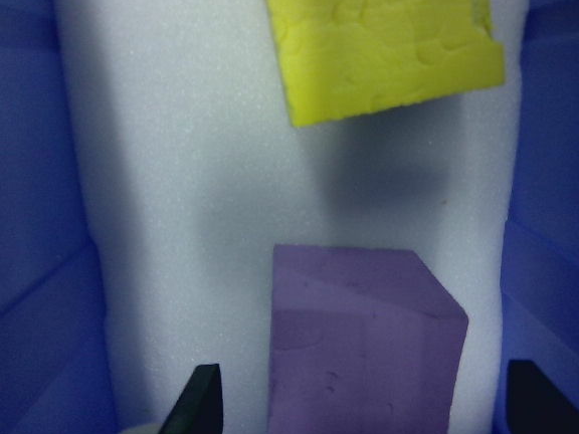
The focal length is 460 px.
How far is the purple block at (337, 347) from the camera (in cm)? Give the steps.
Actual span ~ 5.8 cm
Edge pixels: (271, 345), (461, 353)
Span in pixels = sqrt((461 - 271)**2 + (353 - 345)**2) = 190 px
Depth = focal length * actual span / span in pixels = 460 * 5.8 / 190 = 14.0 cm
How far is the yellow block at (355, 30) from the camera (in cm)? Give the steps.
Actual span ~ 5.5 cm
Edge pixels: (275, 47), (488, 3)
Span in pixels = sqrt((488 - 275)**2 + (47 - 3)**2) = 217 px
Depth = focal length * actual span / span in pixels = 460 * 5.5 / 217 = 11.7 cm
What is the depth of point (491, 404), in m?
0.222
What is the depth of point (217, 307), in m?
0.197
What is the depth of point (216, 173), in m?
0.184
